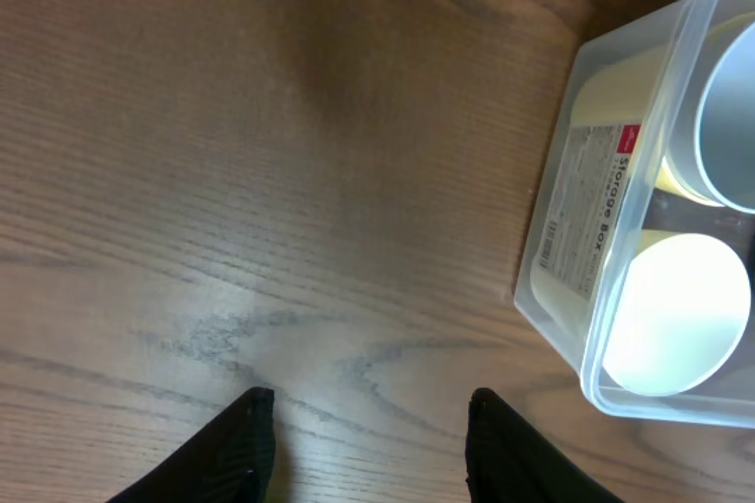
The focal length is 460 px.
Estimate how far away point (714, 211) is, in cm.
29.7
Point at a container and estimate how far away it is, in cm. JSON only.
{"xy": [617, 200], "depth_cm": 18.6}
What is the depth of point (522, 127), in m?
0.265
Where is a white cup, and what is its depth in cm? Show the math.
Pixel: (683, 312)
Opposite edges: (660, 395), (704, 235)
Size in pixels = √((704 - 660)² + (395 - 235)²) = 166 px
Real size ≈ 7.4 cm
Distance = focal length · real size / size in pixels = 460 · 7.4 / 166 = 20.5 cm
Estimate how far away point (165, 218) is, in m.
0.248
